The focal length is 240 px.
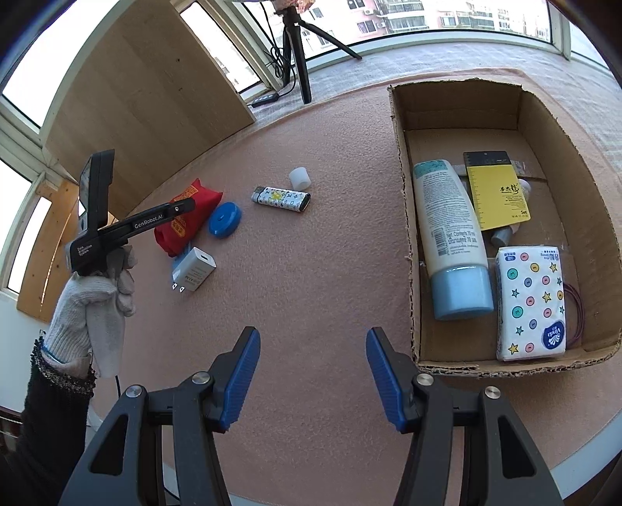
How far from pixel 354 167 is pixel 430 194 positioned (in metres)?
0.108

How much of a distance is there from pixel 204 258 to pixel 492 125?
0.384 meters

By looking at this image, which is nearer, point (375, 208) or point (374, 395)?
point (374, 395)

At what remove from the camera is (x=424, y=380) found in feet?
0.238

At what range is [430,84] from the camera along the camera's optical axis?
0.549 feet

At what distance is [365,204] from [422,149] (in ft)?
0.303

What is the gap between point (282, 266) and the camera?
0.786ft

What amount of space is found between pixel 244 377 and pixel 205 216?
280mm

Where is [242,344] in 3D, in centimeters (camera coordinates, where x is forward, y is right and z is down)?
(10.4, -3.2, 3.4)

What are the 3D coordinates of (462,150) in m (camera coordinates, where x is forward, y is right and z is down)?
(0.192, 0.157, -0.125)

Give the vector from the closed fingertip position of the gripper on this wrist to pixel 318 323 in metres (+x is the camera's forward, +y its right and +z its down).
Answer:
(0.074, 0.004, 0.009)

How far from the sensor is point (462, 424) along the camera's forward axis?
0.059m

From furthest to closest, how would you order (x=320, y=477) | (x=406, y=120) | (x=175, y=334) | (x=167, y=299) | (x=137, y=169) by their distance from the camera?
(x=137, y=169)
(x=167, y=299)
(x=175, y=334)
(x=406, y=120)
(x=320, y=477)

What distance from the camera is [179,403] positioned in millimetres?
61

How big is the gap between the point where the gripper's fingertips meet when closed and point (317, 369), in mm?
76

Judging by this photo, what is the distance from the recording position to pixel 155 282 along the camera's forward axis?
0.343 m

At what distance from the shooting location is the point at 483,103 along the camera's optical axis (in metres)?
0.161

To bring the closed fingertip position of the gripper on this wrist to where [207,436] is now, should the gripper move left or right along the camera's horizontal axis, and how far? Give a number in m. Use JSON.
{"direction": "left", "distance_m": 0.032}

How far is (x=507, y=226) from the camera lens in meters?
0.139

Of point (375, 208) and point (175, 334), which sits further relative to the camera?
point (175, 334)

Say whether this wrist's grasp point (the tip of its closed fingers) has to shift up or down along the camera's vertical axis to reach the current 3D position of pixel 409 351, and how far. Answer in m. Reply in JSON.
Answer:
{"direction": "down", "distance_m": 0.025}

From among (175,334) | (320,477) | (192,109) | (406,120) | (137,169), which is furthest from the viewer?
(137,169)

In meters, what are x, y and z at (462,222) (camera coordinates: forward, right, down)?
(0.144, 0.107, -0.034)

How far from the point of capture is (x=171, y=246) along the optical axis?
0.299 m

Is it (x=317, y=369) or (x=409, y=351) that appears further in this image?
(x=317, y=369)

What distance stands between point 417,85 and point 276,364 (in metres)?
0.310
